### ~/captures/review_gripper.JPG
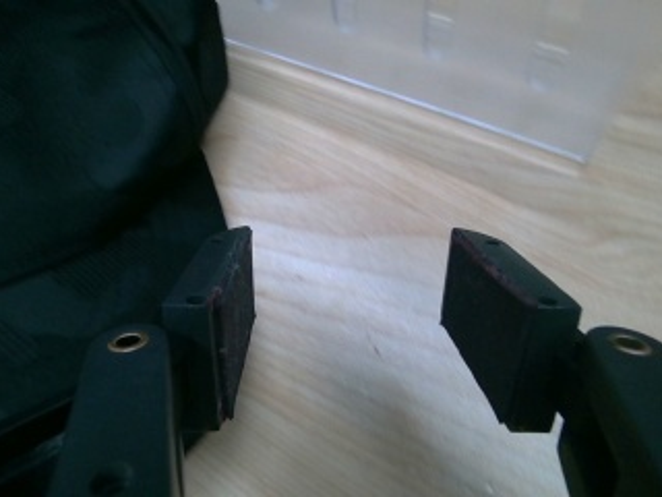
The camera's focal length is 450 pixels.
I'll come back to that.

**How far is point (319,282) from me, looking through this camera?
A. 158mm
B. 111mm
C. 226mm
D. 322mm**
A

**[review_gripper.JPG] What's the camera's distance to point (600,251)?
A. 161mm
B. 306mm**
A

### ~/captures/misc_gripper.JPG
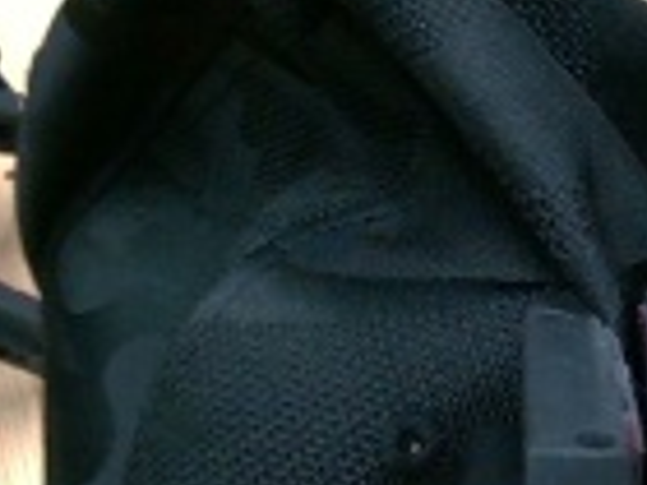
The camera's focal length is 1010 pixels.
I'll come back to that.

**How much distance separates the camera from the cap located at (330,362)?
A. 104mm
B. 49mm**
A

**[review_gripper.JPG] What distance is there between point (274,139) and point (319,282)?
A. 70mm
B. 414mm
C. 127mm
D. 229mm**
A

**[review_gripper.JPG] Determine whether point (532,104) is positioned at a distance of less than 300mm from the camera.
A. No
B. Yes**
B

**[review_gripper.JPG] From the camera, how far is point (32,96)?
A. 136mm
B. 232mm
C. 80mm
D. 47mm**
A

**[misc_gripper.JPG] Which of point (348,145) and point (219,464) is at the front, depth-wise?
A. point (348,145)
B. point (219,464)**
B

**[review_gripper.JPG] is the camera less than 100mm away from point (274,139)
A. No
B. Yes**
A

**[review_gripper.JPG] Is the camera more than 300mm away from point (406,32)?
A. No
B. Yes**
A

